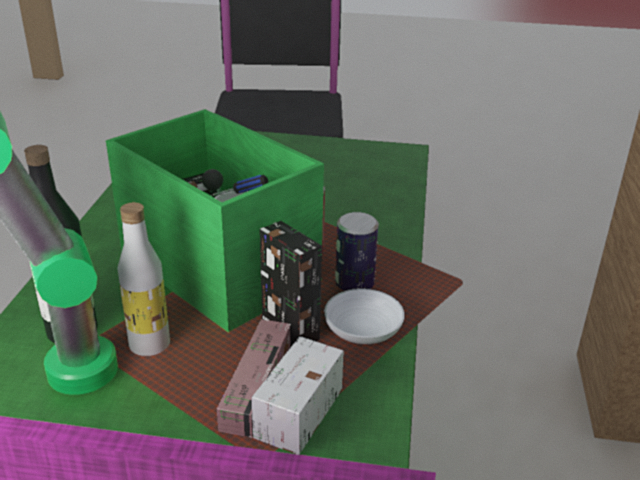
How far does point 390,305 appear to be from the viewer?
1.168 meters

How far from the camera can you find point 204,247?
1.099 metres

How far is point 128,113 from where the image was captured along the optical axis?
12.169ft

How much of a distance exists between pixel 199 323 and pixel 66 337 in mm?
226

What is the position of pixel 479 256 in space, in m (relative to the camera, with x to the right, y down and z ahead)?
(0.567, 0.059, 2.650)

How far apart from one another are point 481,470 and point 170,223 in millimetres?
1097

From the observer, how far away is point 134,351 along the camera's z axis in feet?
3.591

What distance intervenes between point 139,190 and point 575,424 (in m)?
1.361

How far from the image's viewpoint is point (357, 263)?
47.05 inches

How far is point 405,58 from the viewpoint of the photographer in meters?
4.517

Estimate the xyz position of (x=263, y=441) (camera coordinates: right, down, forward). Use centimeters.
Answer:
(-7.2, 25.8, 95.3)

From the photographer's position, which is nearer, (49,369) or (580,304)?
(49,369)

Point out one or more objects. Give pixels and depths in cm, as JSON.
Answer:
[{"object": "ball", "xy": [212, 179], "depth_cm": 123.2}, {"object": "can", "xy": [356, 251], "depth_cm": 118.3}]

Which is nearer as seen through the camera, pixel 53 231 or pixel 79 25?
pixel 53 231

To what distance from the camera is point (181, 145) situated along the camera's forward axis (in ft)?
4.293

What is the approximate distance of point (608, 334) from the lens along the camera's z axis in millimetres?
1880

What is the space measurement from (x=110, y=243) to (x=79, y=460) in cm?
79.9

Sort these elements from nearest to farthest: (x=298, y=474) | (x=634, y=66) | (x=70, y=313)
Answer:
(x=298, y=474) → (x=70, y=313) → (x=634, y=66)
